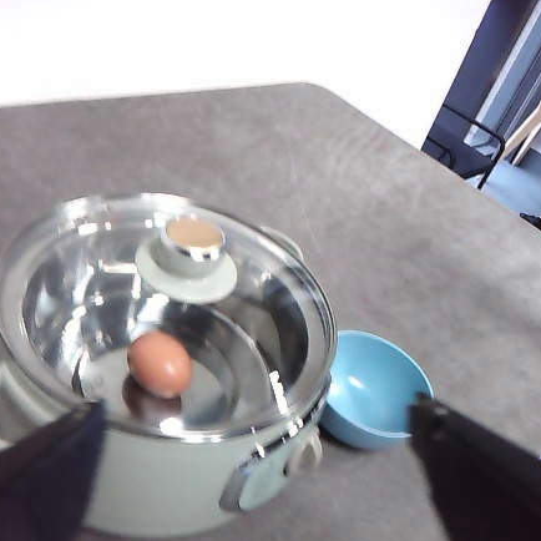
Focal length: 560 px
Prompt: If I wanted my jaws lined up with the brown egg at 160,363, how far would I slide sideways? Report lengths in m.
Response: left: 0.075

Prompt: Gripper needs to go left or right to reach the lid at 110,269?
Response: left

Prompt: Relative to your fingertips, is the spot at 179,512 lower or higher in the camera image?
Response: lower

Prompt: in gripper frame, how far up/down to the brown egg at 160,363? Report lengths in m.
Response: down: 0.122

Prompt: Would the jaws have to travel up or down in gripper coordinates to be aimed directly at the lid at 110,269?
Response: down

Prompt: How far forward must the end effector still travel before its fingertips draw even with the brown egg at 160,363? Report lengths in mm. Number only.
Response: 266

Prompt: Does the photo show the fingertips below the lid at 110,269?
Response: yes

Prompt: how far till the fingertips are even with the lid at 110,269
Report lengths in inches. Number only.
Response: 12.7

